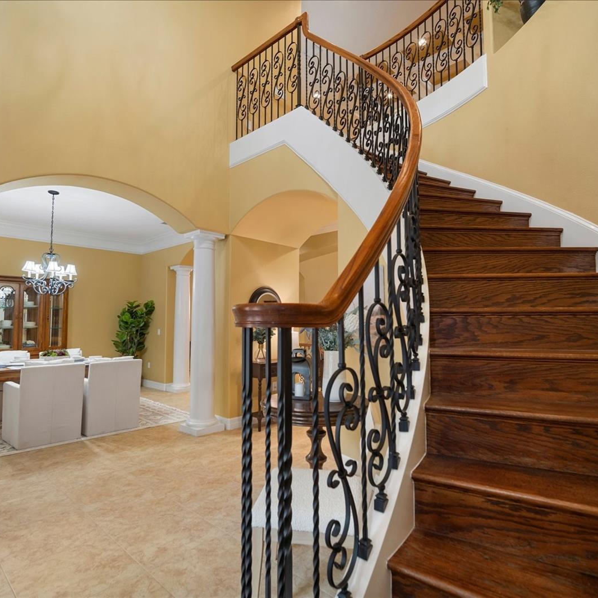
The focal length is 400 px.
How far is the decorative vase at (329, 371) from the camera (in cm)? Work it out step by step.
Opposite edges: (335, 350), (332, 402)
Real span ≈ 38.3 cm
Apparent span = √((335 - 332)² + (402 - 350)²) = 52 px
Distance from the camera = focal length × real span / apparent span = 400 × 38.3 / 52 = 294.6 cm
